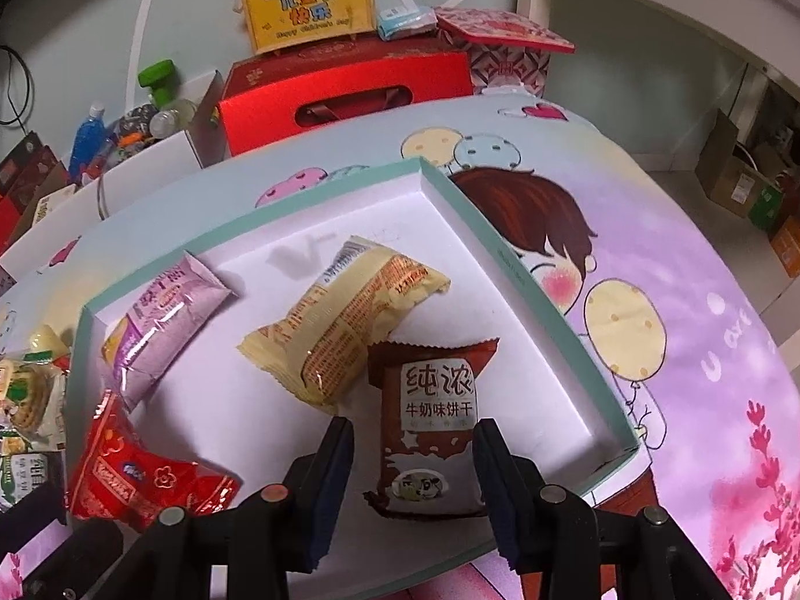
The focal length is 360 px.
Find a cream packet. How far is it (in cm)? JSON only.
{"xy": [345, 324], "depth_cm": 15.5}
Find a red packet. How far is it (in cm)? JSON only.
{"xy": [143, 480], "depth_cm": 11.7}
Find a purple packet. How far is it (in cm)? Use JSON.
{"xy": [163, 318], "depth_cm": 16.8}
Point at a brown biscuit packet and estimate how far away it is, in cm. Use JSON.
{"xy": [432, 428], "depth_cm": 14.0}
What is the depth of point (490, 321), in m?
0.194
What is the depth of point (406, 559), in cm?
13.4
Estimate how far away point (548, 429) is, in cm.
16.1
